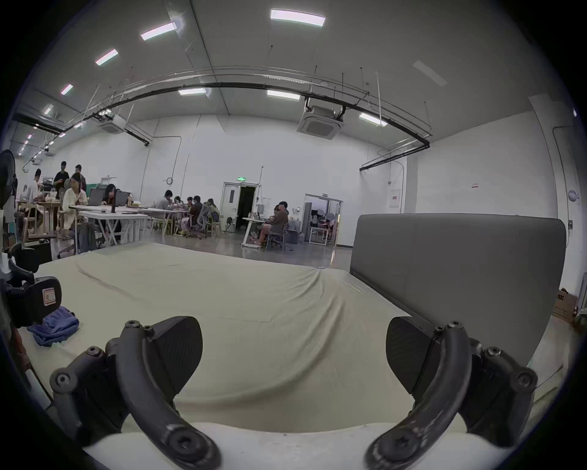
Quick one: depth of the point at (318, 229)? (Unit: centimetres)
760.6 centimetres.
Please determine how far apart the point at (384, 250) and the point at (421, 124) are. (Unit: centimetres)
677.4 centimetres.
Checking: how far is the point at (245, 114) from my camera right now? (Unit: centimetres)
642.3 centimetres.
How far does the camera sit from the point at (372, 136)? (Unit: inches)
262.3 inches.
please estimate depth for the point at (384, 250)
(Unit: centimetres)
101.0 centimetres.
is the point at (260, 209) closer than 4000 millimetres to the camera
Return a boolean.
False
